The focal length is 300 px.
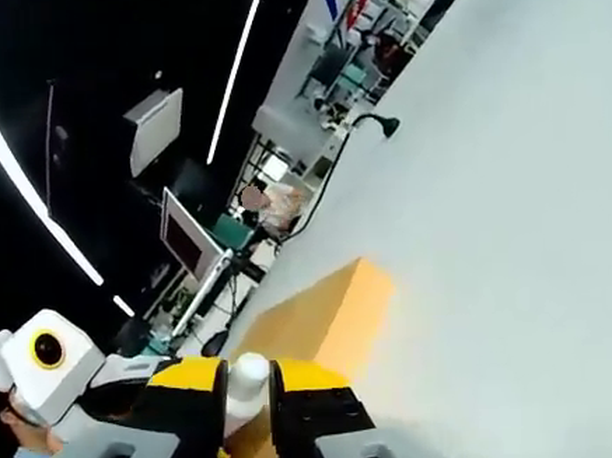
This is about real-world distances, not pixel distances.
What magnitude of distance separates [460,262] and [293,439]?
118 mm

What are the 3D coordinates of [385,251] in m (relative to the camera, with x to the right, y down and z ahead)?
(0.065, 0.018, 0.234)

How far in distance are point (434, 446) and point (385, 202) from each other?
0.842ft

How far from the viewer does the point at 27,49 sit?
1332mm

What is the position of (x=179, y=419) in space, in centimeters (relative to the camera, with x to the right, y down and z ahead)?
(-3.0, 5.0, 6.0)

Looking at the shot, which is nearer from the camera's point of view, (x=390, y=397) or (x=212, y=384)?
(x=212, y=384)

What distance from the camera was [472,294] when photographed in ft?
0.38

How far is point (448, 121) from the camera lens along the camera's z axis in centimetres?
26.5

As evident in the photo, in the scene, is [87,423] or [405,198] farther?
[405,198]

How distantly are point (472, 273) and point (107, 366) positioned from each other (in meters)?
0.24

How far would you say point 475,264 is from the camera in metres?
0.13

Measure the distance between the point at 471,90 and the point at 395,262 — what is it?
197mm

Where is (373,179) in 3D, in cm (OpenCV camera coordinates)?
(9.9, -7.0, 42.1)

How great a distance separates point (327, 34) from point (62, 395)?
6.26 m

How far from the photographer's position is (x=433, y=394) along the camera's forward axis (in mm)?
97

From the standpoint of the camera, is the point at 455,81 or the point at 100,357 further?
the point at 455,81

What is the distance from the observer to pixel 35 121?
1.89 m

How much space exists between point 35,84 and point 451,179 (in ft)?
10.69

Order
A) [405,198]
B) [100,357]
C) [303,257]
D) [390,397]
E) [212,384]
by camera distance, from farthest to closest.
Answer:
[303,257], [405,198], [100,357], [390,397], [212,384]

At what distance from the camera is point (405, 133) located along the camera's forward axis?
40.4 centimetres

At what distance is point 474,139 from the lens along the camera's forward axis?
0.20m

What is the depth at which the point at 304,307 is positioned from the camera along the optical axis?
220 millimetres

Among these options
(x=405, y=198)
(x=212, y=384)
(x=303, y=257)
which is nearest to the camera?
(x=212, y=384)
